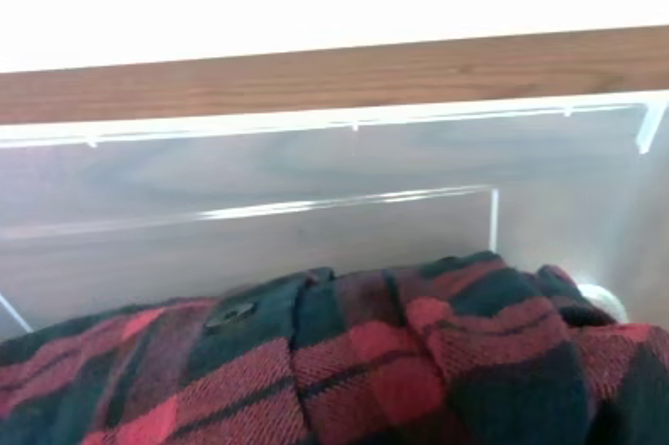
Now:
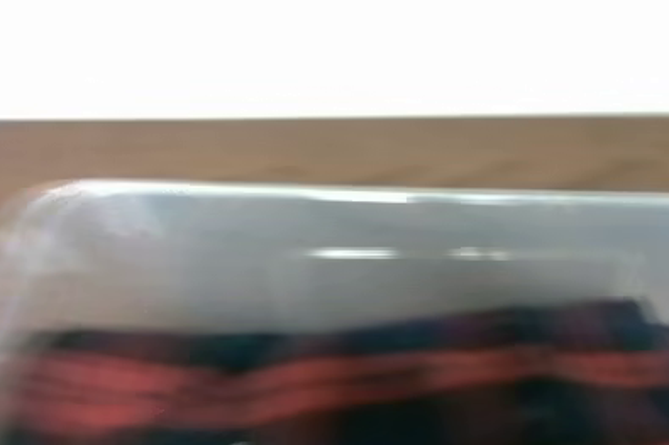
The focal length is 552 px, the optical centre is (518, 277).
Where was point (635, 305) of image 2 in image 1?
[508, 255]
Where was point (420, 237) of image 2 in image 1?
[170, 192]
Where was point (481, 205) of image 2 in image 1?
[245, 133]
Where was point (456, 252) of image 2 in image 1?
[236, 210]
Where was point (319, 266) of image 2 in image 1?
[25, 252]
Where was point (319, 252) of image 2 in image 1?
[12, 231]
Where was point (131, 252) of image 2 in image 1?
out of view
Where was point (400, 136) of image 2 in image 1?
[214, 78]
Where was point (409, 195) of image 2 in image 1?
[123, 127]
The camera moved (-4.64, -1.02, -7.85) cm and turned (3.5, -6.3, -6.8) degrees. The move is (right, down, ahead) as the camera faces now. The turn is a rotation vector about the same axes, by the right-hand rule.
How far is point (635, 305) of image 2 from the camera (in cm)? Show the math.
In image 1: (508, 255)
Lens distortion: small
Corrected for the turn = (508, 255) rotated by (-3.5, 6.3, 6.8) degrees = (569, 291)
Parallax in x = 569 − 635 = -66 px
Pixels from centre = 569 − 518 = 51 px
Depth = (focal length × move right − pixels from centre × move ahead) / parallax = (552 × (-4.64) − 51 × (-7.85)) / (-66) = (-2561.28 − (-400.35)) / (-66) = -2160.93 / (-66) = 32.7 cm
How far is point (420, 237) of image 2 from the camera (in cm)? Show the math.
In image 1: (170, 192)
Lens distortion: small
Corrected for the turn = (170, 192) rotated by (-3.5, 6.3, 6.8) degrees = (262, 196)
Parallax in x = 262 − 420 = -158 px
Pixels from centre = 262 − 518 = -256 px
Depth = (focal length × move right − pixels from centre × move ahead) / parallax = (552 × (-4.64) − (-256) × (-7.85)) / (-158) = (-2561.28 − 2009.6) / (-158) = -4570.88 / (-158) = 28.9 cm
